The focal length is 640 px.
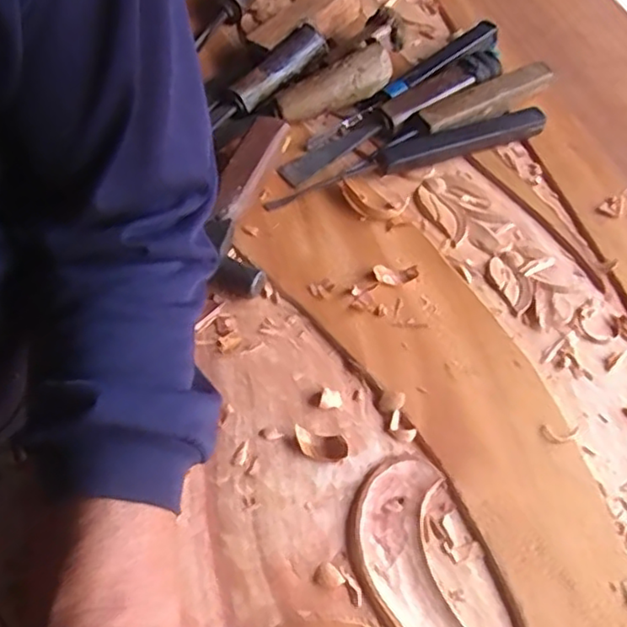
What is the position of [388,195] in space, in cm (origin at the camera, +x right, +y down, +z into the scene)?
(5.8, -9.3, 50.0)

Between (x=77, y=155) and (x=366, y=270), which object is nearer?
(x=77, y=155)

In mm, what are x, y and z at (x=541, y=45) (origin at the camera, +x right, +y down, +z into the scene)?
(216, -255, 606)

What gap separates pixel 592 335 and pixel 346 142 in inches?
9.45

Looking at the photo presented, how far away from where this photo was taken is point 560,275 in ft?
1.510

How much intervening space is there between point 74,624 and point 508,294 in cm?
33.3

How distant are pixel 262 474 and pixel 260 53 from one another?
1.205 feet

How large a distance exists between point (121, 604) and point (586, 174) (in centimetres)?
45.4

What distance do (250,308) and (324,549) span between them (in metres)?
0.167

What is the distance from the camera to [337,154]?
519 millimetres

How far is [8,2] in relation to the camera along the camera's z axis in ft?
0.707

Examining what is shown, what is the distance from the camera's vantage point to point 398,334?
0.427m

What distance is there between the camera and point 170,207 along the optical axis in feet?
1.154

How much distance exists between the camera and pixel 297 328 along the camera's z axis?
0.432 metres

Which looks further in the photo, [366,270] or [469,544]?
[366,270]

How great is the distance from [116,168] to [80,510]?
160mm

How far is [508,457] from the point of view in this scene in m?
0.380

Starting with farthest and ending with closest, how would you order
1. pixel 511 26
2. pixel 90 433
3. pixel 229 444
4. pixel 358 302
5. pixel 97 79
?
pixel 511 26 → pixel 358 302 → pixel 229 444 → pixel 90 433 → pixel 97 79

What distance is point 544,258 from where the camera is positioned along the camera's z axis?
0.467 m

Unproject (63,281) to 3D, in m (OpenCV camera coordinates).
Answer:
(-0.135, -0.018, 0.345)

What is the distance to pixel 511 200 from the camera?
501mm

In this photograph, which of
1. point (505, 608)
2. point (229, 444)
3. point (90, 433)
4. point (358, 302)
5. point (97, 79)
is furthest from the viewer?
point (358, 302)
